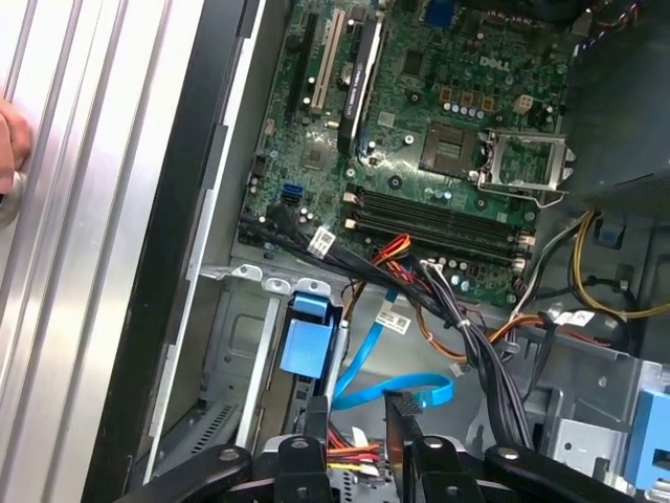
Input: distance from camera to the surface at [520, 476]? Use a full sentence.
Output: Along the camera's viewing axis, the surface at [520, 476] is 10.0 cm out.
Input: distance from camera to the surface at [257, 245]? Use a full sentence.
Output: Along the camera's viewing axis, the surface at [257, 245] is 35.5 cm out.
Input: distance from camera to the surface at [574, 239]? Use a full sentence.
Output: Along the camera's viewing axis, the surface at [574, 239] is 35.5 cm out.
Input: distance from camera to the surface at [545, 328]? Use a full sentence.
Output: Along the camera's viewing axis, the surface at [545, 328] is 30.6 cm out.
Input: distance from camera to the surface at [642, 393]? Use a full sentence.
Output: Along the camera's viewing axis, the surface at [642, 393] is 20.5 cm out.
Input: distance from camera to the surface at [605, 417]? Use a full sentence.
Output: Along the camera's viewing axis, the surface at [605, 417] is 22.1 cm out.
